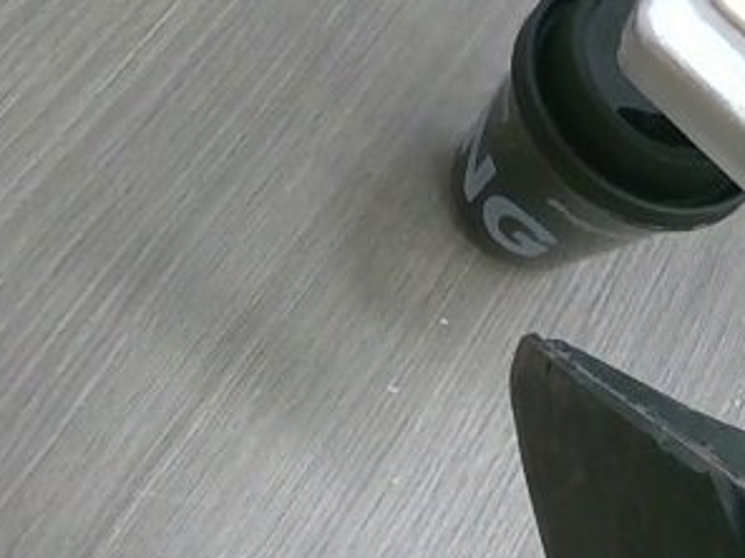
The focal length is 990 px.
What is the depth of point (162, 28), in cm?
39.5
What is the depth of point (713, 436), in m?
0.10
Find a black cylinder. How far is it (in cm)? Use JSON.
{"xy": [575, 169], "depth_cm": 29.6}
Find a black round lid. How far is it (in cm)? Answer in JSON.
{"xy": [607, 119], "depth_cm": 28.7}
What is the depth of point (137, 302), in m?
0.36
